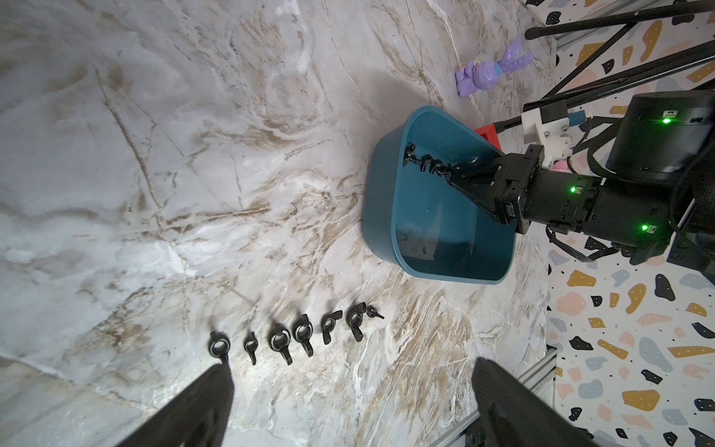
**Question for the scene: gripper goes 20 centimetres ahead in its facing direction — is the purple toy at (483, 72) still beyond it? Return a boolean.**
true

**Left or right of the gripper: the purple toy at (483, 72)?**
right

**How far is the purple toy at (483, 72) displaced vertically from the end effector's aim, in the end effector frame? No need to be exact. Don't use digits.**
up twelve centimetres

